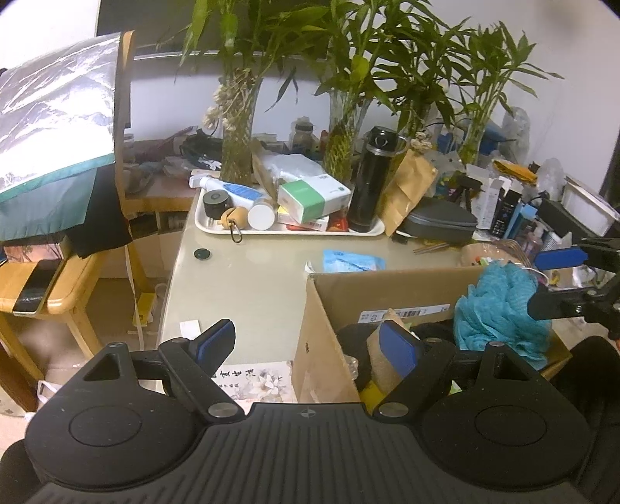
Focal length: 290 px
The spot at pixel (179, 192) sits 84.1 centimeters from the camera.
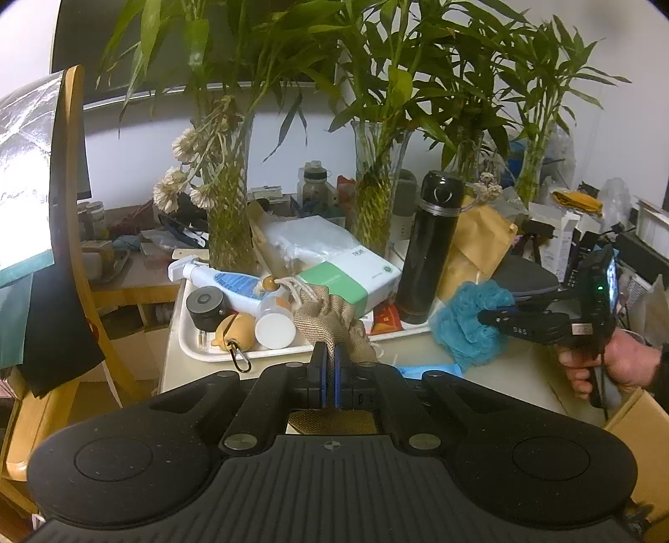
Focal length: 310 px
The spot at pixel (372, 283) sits 42.7 centimeters from the camera.
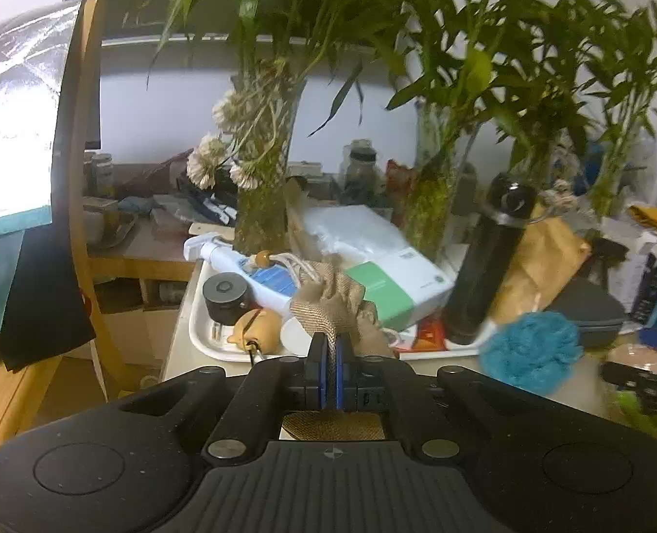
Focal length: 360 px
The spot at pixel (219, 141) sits 26.3 centimeters from the camera.
